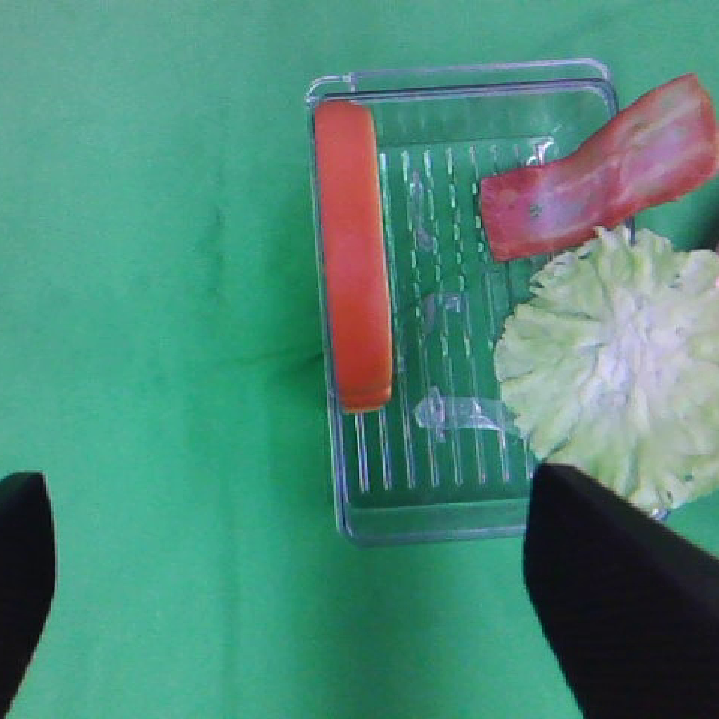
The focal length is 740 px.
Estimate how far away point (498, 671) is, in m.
0.338
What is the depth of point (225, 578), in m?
0.337
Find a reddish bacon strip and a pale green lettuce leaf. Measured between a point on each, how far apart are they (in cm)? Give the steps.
Reddish bacon strip: pixel (604, 168), depth ≈ 32.1 cm
Pale green lettuce leaf: pixel (628, 361), depth ≈ 31.1 cm
Difference in the image plane ≈ 8.3 cm
Depth difference = 32.1 - 31.1 = 1.0 cm
Straight-line distance = sqrt(difference in the image plane^2 + depth difference^2) = sqrt(8.3^2 + 1.0^2) = 8.4 cm
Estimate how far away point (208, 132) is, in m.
0.361
